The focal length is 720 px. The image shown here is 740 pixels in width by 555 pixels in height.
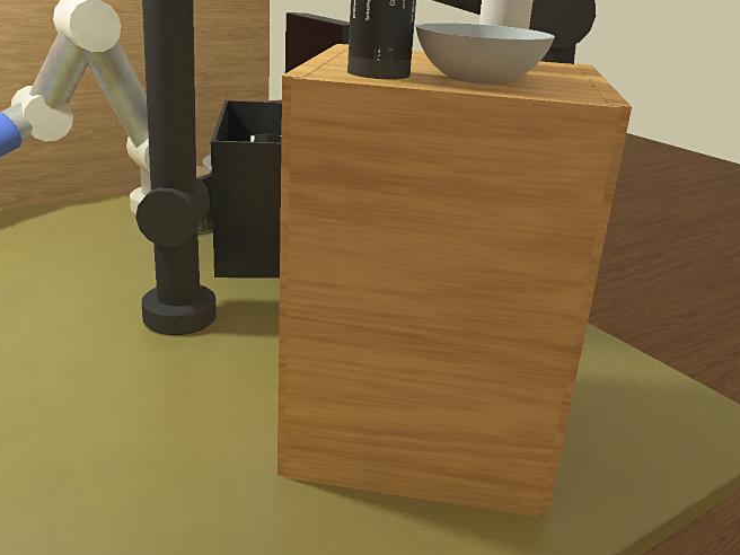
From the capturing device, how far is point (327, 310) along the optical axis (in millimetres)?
641

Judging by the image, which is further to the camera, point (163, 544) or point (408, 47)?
point (163, 544)

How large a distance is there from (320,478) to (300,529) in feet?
0.213

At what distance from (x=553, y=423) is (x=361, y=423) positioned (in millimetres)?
177

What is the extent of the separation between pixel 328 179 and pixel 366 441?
0.261m

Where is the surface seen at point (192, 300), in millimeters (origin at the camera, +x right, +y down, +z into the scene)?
(-242, 31, 977)

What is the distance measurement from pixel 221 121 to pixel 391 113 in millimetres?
674

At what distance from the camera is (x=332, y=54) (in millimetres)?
689

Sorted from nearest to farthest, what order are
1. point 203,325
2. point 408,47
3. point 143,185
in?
point 408,47
point 203,325
point 143,185

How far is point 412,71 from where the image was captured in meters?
0.627

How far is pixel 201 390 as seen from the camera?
33.63 inches

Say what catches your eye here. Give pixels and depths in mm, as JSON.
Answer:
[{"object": "bowl", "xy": [482, 52], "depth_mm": 553}]

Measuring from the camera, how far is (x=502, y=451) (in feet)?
2.212

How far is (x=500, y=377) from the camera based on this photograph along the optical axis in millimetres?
642

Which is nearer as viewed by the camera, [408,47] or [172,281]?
[408,47]

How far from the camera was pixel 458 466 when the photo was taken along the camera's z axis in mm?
689

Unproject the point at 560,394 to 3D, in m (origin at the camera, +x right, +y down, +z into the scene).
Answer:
(0.169, 0.104, 0.640)

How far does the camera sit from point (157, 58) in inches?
32.72
